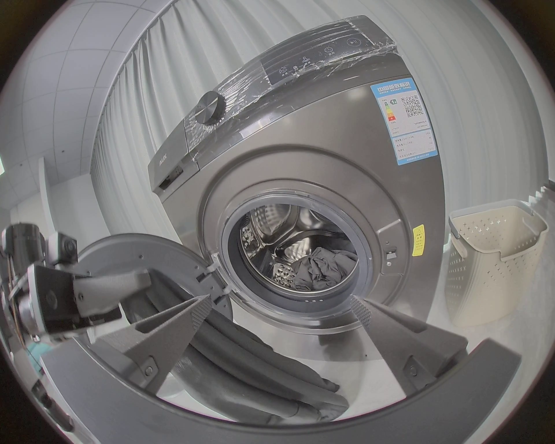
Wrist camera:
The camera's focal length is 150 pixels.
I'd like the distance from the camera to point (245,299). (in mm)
409 mm
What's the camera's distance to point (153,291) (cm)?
23.0 cm
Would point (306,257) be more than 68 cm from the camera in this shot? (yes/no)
no
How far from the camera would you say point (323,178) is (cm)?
21.0 cm
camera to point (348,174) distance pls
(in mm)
193 mm
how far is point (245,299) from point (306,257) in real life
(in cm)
24.4 cm
